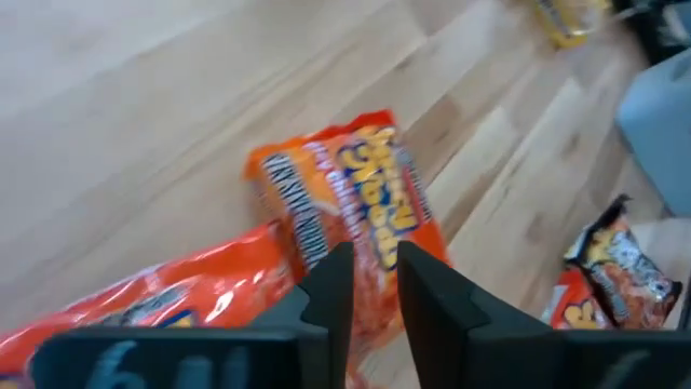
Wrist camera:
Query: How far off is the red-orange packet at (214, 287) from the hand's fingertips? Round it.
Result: From the fingertips, the distance to the red-orange packet at (214, 287) comes to 3 inches.
